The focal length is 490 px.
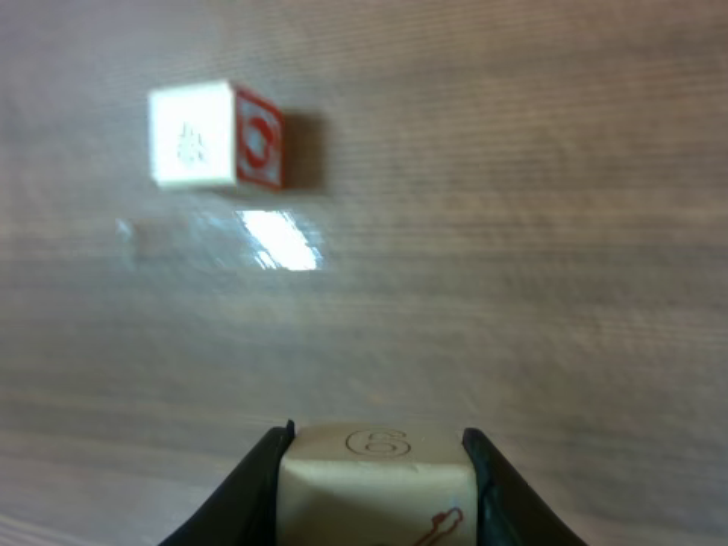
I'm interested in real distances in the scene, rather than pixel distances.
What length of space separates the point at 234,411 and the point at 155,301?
55 millimetres

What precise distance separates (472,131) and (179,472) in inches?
6.68

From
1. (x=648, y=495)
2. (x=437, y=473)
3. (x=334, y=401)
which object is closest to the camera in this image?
(x=437, y=473)

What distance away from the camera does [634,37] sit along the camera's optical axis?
0.136 metres

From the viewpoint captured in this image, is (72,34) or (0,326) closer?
(72,34)

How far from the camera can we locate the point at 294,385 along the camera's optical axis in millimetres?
177

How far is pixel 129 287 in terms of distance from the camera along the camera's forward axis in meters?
0.203

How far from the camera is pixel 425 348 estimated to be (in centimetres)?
16.0

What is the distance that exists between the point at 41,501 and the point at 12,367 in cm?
6.2

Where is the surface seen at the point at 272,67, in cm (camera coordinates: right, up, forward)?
(-3.3, 7.3, 17.6)

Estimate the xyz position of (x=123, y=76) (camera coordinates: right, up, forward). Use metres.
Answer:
(-0.097, 0.079, 0.200)

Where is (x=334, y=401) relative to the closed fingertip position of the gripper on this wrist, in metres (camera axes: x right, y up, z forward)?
(-0.013, -0.010, 0.077)

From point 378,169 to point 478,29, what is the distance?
53mm

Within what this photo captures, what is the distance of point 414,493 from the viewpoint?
2.92 inches

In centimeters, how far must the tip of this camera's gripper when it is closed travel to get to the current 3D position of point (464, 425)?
7.0

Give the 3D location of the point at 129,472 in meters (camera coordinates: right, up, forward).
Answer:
(-0.097, -0.083, 0.206)

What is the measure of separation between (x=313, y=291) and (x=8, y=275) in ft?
0.507

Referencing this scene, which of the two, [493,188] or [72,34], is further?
[72,34]

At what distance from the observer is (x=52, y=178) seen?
0.708 feet

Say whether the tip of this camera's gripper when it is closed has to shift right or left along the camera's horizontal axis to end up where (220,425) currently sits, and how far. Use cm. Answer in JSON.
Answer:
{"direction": "left", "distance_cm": 5.7}

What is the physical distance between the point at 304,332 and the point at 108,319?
0.091 metres

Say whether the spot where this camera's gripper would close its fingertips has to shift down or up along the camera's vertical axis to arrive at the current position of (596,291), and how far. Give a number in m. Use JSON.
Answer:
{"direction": "up", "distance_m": 0.029}

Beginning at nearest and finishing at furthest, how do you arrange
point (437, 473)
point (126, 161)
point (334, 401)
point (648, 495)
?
1. point (437, 473)
2. point (648, 495)
3. point (334, 401)
4. point (126, 161)

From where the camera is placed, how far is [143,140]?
0.647 ft

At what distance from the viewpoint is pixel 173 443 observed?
7.78 inches

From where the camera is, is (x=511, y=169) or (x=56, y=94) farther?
(x=56, y=94)

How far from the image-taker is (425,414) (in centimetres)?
16.1
